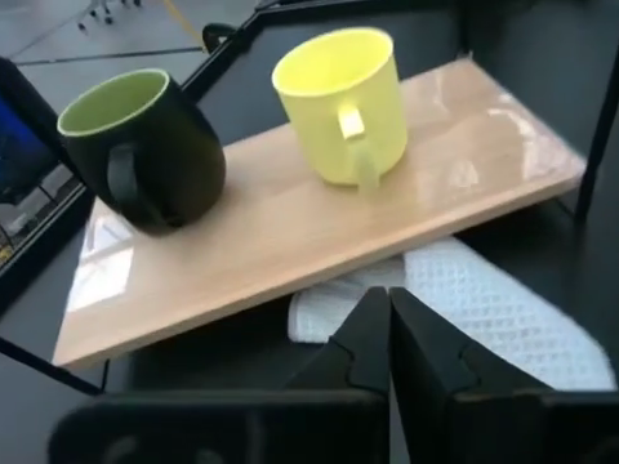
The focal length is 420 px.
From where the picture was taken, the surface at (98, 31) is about 418 cm away.
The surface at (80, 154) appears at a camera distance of 29 cm.
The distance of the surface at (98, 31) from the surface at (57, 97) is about 128 cm.
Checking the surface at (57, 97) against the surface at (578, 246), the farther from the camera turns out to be the surface at (57, 97).
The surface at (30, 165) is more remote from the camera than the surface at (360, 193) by 203 cm.
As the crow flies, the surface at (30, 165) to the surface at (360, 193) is 256 cm.
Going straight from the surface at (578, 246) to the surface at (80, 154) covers 35 cm.
